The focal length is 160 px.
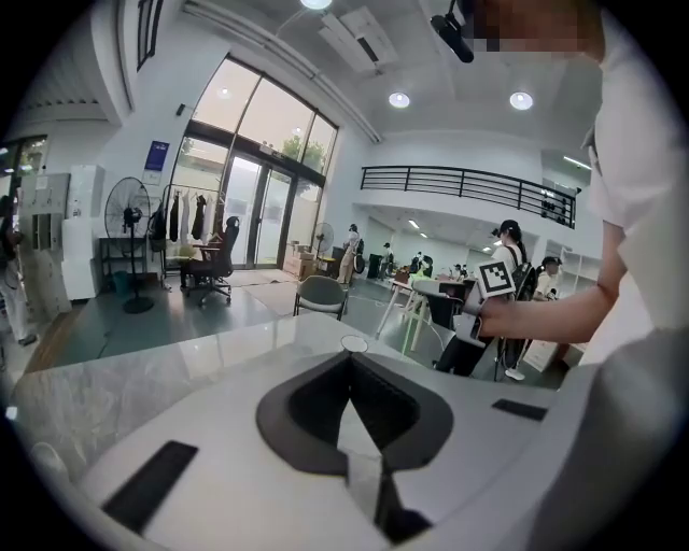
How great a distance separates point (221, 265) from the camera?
6.212 feet

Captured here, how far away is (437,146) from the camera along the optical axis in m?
3.704

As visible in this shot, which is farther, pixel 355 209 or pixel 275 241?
pixel 355 209

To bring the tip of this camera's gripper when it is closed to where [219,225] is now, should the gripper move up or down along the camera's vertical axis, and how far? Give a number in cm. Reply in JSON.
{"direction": "up", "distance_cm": 90.6}

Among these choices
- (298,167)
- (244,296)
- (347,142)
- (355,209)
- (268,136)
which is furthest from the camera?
(355,209)

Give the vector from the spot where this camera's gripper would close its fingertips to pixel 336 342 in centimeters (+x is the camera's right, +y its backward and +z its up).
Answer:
(-4.7, -45.1, -19.4)

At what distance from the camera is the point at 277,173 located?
3.235 m

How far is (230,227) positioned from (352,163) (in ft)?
14.324

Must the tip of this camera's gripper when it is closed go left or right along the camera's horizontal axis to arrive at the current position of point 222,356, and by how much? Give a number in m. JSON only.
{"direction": "left", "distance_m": 0.348}

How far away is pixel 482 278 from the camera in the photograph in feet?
0.779

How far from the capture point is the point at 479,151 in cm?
305.2

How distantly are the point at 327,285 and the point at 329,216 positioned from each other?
360.4 cm

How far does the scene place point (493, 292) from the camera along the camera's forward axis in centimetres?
22.1

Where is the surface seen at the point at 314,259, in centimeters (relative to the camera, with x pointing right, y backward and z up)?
(-82.4, -408.8, 36.6)

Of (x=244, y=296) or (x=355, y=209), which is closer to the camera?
(x=244, y=296)

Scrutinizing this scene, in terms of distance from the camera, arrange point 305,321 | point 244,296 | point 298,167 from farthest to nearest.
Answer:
1. point 298,167
2. point 244,296
3. point 305,321

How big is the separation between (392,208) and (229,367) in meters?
5.300

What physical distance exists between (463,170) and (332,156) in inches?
145.83

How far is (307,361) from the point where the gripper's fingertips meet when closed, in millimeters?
399

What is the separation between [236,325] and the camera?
5.041 ft

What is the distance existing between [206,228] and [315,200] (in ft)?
9.918

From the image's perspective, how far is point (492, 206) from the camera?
3118mm

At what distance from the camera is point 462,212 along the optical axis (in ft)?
11.679

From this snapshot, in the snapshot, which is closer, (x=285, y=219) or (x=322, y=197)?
(x=285, y=219)

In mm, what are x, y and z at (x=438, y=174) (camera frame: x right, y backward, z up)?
(2554, -3792, 2785)

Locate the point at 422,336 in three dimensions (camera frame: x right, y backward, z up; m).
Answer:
(1.121, -2.217, -0.928)

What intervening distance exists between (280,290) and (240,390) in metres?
2.694
